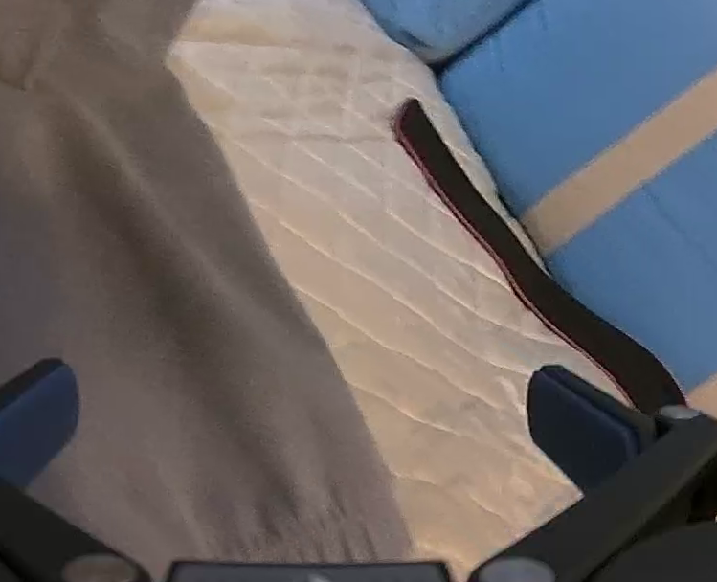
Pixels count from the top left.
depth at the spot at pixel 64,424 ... 0.117 m
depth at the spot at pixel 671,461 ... 0.080 m
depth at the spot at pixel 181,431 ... 0.264 m
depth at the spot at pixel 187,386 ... 0.277 m
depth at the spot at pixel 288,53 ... 0.530 m
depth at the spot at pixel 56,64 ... 0.303 m
